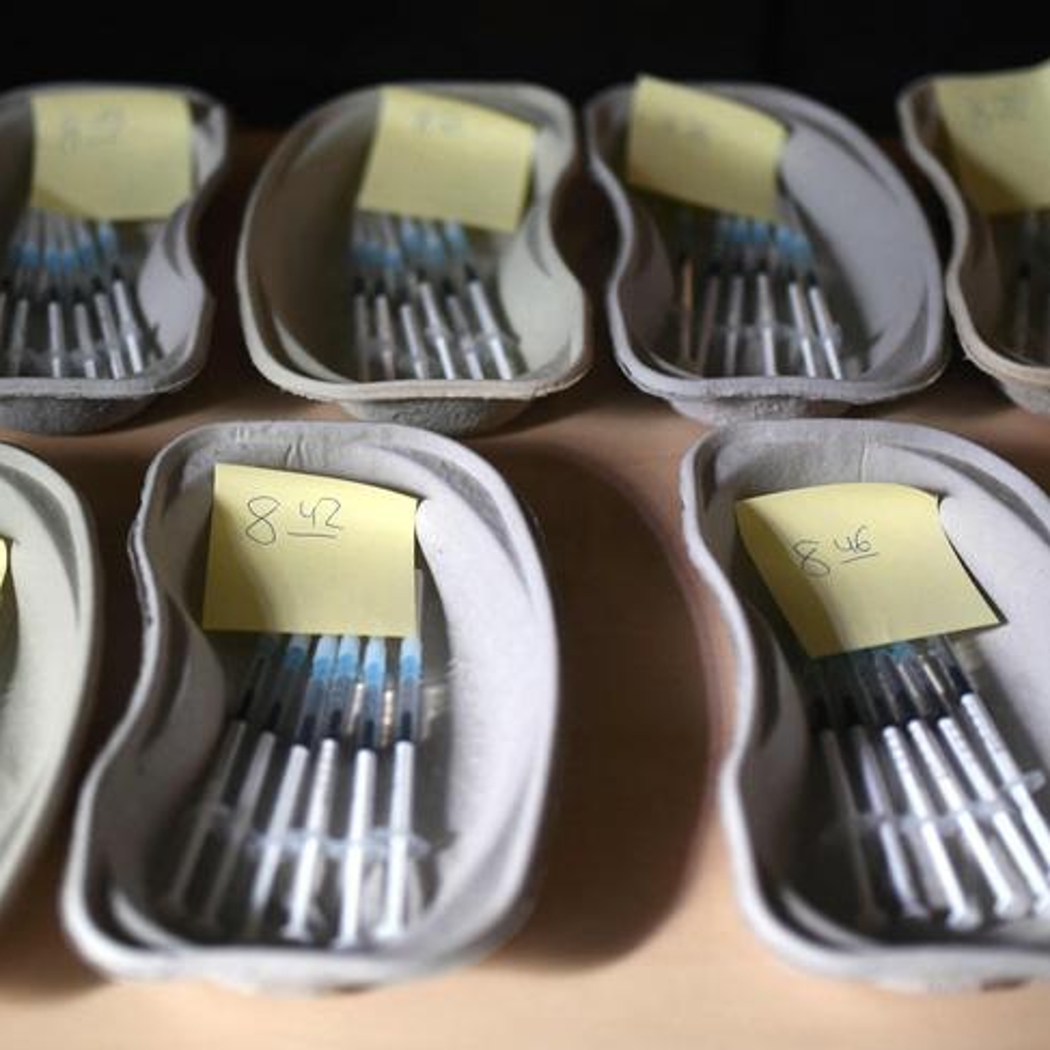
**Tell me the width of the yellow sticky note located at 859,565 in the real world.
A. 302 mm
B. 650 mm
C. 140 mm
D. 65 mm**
D

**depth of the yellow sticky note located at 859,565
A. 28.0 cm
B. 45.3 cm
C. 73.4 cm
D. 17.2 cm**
C

